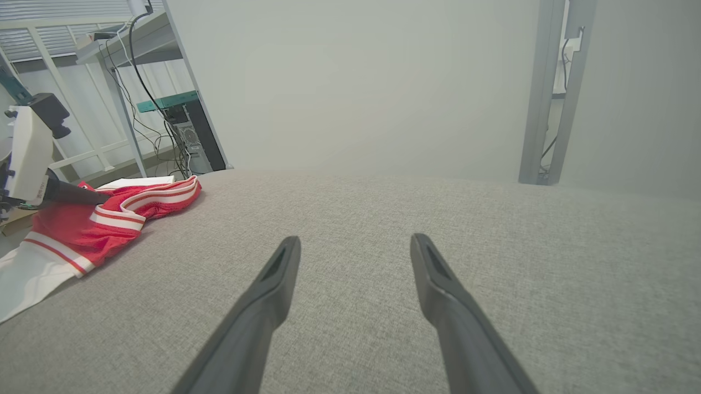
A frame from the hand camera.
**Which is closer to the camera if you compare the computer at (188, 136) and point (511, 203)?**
point (511, 203)

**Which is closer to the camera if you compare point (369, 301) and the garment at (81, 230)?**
point (369, 301)

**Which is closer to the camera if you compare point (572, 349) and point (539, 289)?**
point (572, 349)

